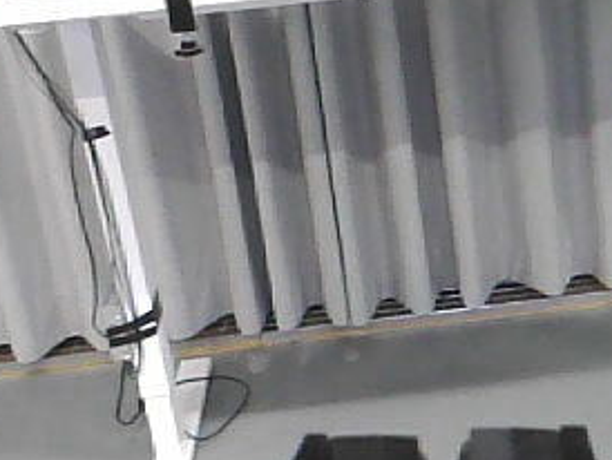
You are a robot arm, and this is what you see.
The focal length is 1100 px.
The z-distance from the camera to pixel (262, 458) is 189.3 cm.
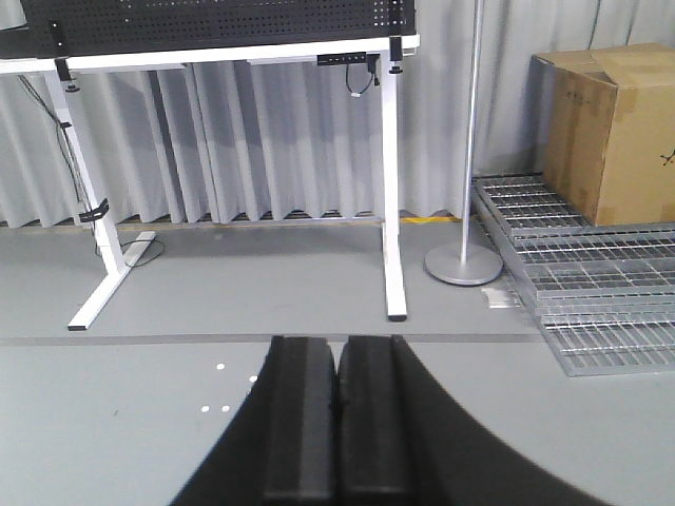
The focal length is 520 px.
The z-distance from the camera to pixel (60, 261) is 215.2 cm.
